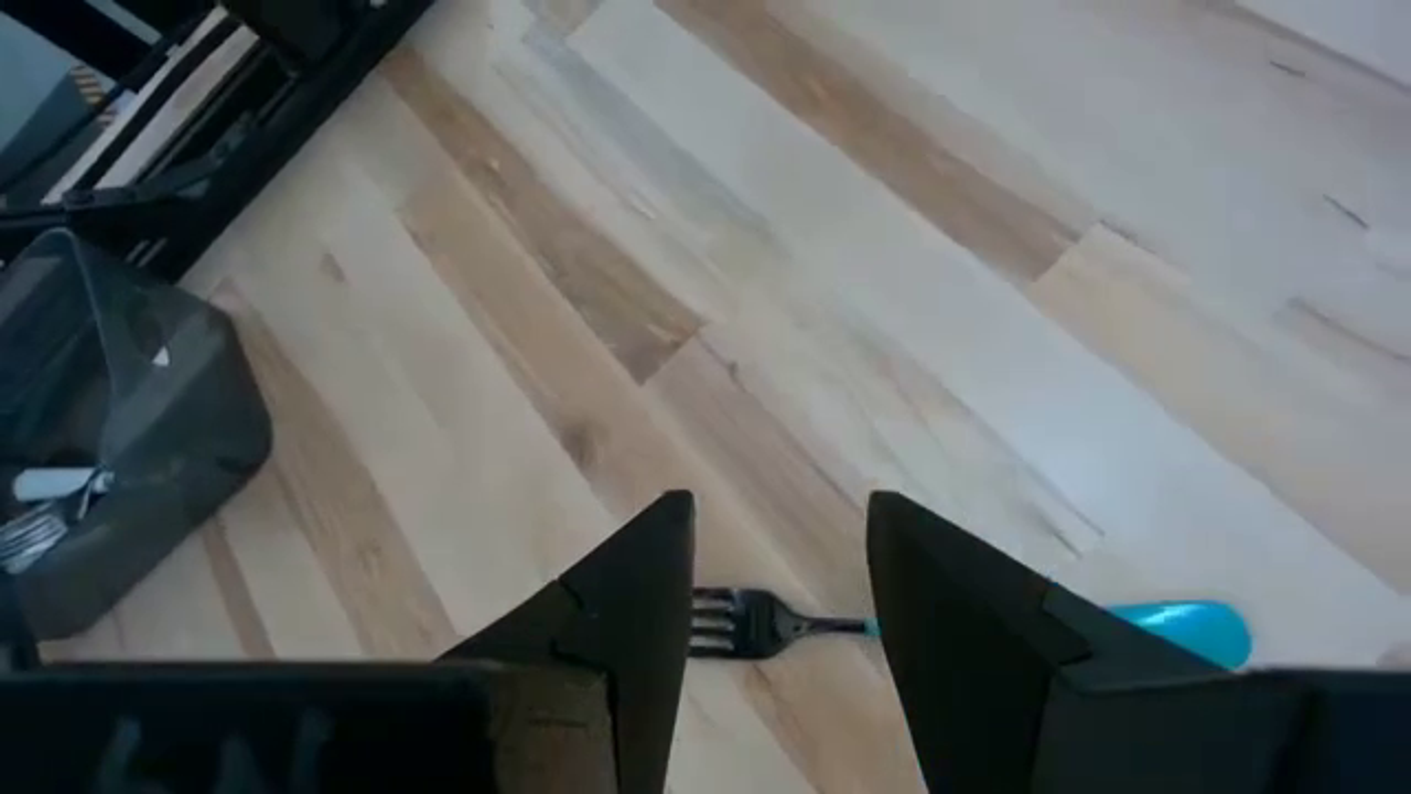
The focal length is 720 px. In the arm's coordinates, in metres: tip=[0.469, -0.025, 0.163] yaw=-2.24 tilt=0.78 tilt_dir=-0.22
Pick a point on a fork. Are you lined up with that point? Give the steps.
Fork: pixel (746, 625)
Spot straight below the gripper: (933, 592)
Offset right in the image ≈ -0.068 m
Offset up in the image ≈ -0.011 m
Image right, in the arm's axes = (cos(yaw), sin(yaw)) = (cos(-2.24), sin(-2.24)) = (-0.620, -0.784)
Image up, in the arm's axes = (-sin(yaw), cos(yaw)) = (0.784, -0.620)
Move = offset right × image right + offset up × image up = -0.068 × (-0.620, -0.784) + (-0.011) × (0.784, -0.620) = (0.034, 0.060) m
Goal = tip + move = (0.469, -0.025) + (0.034, 0.060) = (0.503, 0.035) m
Length of the move = √(0.034² + 0.060²) = 0.069 m
Lined up (within 0.02 m)? 0.069 ≥ 0.02, so no
